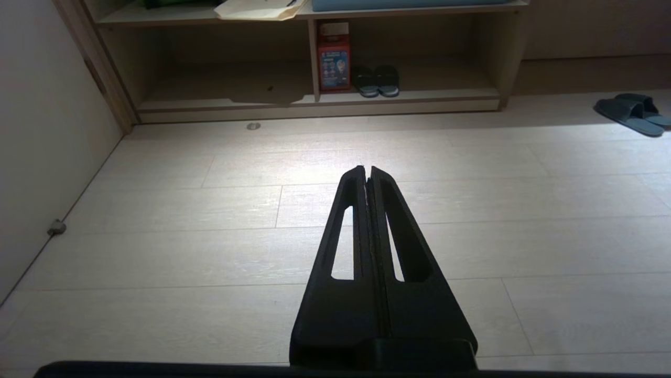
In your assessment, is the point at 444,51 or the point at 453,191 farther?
the point at 444,51

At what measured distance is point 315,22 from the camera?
4.453 feet

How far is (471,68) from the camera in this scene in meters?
1.650

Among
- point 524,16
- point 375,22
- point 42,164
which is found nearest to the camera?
point 42,164

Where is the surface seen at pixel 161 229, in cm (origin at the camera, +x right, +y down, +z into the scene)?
(-55.1, 11.6, 106.3)

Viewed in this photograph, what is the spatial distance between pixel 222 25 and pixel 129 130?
690mm

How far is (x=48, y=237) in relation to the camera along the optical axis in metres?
1.047

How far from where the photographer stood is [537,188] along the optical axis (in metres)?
1.135

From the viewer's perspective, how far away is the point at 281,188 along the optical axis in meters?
1.178

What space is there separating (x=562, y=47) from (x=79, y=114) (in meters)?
2.287

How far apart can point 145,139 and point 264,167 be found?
575 mm

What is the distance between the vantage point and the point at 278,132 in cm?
143.4

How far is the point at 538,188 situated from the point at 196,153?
125.2cm

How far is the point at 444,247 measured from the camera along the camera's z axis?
0.964 m

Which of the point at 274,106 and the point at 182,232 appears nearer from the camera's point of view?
the point at 182,232

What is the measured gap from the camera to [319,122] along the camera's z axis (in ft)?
4.885

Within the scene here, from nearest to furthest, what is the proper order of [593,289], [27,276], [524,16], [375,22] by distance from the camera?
[593,289]
[27,276]
[524,16]
[375,22]

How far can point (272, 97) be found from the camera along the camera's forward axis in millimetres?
1516

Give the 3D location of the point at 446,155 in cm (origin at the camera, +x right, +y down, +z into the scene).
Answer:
(41.0, -13.6, 128.0)

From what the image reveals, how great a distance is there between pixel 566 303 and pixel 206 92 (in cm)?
157.0

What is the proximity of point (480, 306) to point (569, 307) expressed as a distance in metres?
0.210

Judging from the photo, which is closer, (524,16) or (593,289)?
(593,289)

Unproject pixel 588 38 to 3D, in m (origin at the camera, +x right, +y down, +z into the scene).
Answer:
(1.337, -0.817, 1.805)
